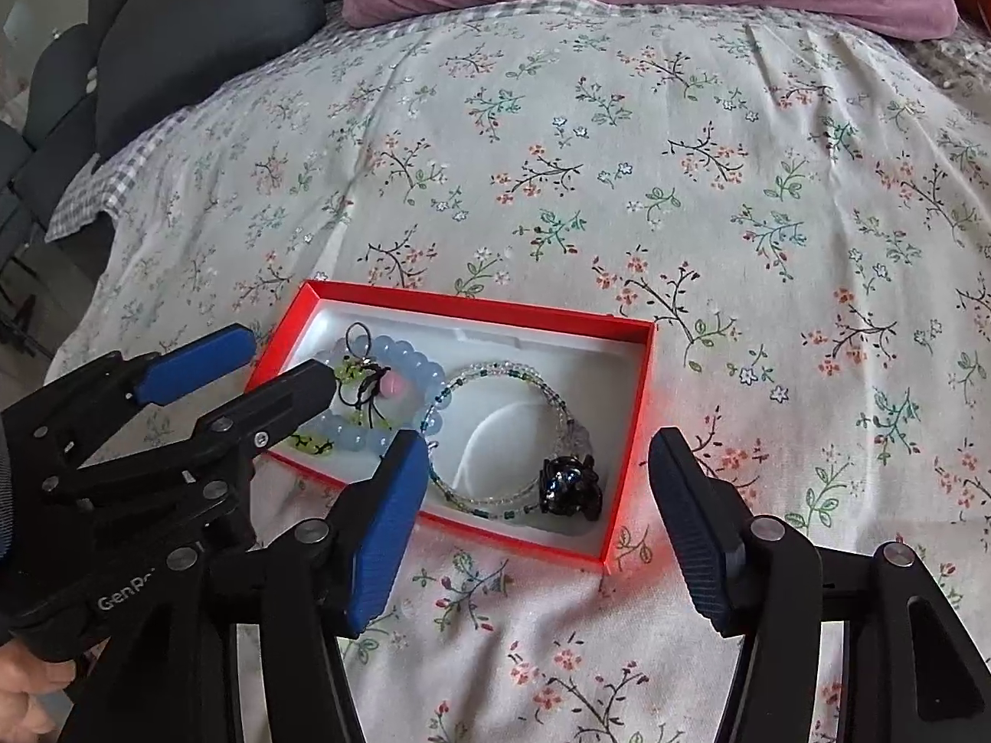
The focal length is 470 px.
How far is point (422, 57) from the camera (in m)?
0.380
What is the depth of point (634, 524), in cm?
18.5
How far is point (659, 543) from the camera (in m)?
0.177
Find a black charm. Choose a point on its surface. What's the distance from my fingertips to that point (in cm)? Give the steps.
Where the fingertips would meet: pixel (544, 448), depth ~ 12.9 cm
Black charm: pixel (569, 489), depth ~ 15.3 cm
Forward = object depth - fingertip depth = 15.3 - 12.9 = 2.4 cm
Right of the fingertips ~ 0.9 cm
Down from the fingertips ~ 2.1 cm
Straight-line distance = sqrt(forward**2 + right**2 + down**2) = sqrt(2.4**2 + 0.9**2 + 2.1**2) = 3.3 cm
